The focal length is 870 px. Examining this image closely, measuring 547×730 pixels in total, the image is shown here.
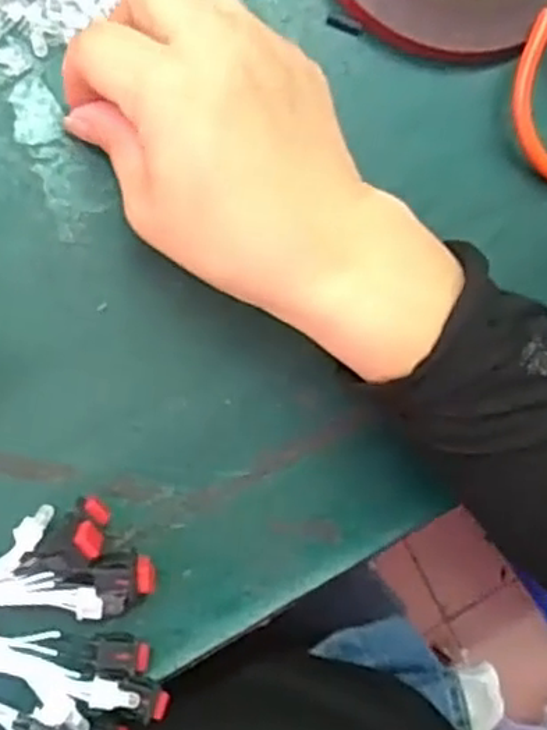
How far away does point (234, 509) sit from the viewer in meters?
0.33

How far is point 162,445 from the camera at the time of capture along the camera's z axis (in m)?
0.32

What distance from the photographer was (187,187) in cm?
27.2

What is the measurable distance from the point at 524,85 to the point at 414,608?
0.99 metres

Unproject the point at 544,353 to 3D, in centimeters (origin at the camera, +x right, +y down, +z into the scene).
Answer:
(9.0, -0.4, 29.7)

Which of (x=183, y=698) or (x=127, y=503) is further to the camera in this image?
(x=183, y=698)

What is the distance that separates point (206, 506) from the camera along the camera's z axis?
1.076ft

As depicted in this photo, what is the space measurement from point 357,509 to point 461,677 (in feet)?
0.55

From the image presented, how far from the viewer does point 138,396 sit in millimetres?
322

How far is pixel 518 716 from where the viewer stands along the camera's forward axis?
49.55 inches

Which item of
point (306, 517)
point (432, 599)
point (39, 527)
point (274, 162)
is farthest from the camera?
point (432, 599)

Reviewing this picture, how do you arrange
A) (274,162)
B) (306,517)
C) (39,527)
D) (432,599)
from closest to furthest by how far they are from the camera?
(274,162) → (39,527) → (306,517) → (432,599)

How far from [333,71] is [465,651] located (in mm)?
1051

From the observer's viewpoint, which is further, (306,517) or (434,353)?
(306,517)

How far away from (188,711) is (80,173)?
0.22 metres

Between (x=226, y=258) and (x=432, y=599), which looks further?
(x=432, y=599)

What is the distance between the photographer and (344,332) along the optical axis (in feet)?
0.94

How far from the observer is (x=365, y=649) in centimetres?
45.6

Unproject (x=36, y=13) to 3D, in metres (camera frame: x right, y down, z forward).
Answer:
(-0.089, -0.132, 0.325)

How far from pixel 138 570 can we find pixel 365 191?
0.15 meters

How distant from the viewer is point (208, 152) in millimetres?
265

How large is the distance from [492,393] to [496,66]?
0.495ft

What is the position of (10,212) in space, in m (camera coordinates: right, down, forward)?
(-0.099, -0.057, 0.321)
